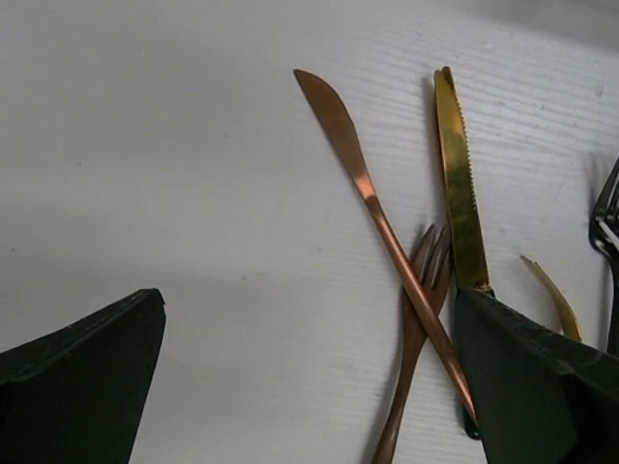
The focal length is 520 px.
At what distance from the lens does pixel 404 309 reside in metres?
0.272

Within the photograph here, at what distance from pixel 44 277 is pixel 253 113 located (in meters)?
0.130

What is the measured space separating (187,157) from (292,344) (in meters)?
0.109

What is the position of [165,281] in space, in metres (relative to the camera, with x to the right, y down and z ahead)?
(-0.072, 0.025, 0.261)

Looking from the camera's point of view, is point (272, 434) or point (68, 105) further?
point (272, 434)

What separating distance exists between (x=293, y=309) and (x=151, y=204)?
0.289 feet

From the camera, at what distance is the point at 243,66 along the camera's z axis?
0.254 meters

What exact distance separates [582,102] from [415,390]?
17.9cm

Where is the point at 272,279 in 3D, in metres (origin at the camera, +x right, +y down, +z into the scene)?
(-0.019, 0.024, 0.266)

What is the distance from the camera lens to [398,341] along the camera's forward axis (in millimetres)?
276

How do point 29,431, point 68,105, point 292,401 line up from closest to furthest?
point 29,431 → point 68,105 → point 292,401

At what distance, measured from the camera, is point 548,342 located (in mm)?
97

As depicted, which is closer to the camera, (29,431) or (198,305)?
(29,431)

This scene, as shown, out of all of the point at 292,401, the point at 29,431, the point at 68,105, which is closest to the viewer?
the point at 29,431

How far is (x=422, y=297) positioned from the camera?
0.868 ft

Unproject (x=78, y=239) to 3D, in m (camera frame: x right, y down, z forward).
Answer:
(-0.112, 0.004, 0.255)

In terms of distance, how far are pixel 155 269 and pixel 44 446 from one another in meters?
0.177

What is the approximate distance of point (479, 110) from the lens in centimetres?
26.7

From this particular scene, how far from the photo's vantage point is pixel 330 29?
0.256m

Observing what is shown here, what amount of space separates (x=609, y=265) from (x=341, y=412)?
17.0 cm

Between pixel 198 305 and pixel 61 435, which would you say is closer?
pixel 61 435

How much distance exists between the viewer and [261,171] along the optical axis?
0.260 metres

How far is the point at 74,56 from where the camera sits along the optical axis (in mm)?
246
